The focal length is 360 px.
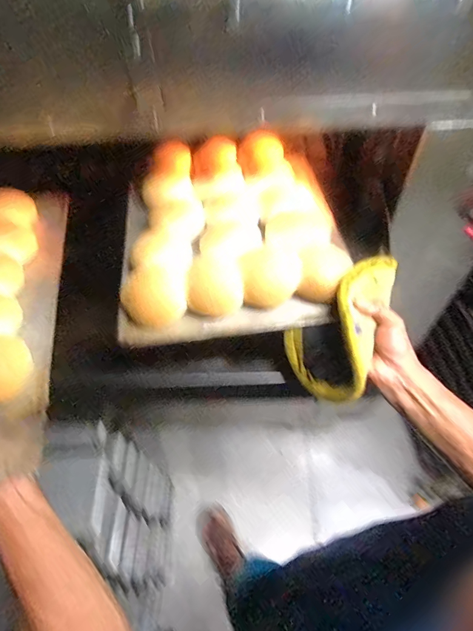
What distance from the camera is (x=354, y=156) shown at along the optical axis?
2.071ft

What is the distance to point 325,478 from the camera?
1324 millimetres

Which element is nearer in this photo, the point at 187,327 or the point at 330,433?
the point at 187,327

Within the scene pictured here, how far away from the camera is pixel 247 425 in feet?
4.577

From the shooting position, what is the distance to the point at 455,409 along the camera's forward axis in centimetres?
42.3

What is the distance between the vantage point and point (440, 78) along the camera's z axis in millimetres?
441

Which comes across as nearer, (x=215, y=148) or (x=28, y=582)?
(x=28, y=582)

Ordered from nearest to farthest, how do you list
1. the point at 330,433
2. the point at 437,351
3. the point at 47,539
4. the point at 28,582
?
1. the point at 28,582
2. the point at 47,539
3. the point at 437,351
4. the point at 330,433

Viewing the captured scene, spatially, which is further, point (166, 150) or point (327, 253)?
point (166, 150)

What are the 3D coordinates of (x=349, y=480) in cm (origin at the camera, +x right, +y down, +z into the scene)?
(40.3, 58.9, 130.0)

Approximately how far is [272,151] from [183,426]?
1.023 m

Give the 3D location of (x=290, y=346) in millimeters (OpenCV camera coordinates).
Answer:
(71, 40, 479)

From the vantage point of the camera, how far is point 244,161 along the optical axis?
2.072 ft

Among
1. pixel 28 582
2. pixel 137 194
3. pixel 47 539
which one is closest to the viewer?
pixel 28 582

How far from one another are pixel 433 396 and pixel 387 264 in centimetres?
17.4

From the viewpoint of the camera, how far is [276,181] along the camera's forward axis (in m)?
0.594

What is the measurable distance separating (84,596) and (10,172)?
0.648 m

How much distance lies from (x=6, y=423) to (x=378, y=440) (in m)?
1.213

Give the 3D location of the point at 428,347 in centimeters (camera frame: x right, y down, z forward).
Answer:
(57.6, 9.7, 109.6)

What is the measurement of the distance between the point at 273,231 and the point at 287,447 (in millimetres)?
1046

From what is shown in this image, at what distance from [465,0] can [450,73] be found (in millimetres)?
73

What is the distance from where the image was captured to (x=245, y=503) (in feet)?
4.230

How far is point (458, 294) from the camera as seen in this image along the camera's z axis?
913mm
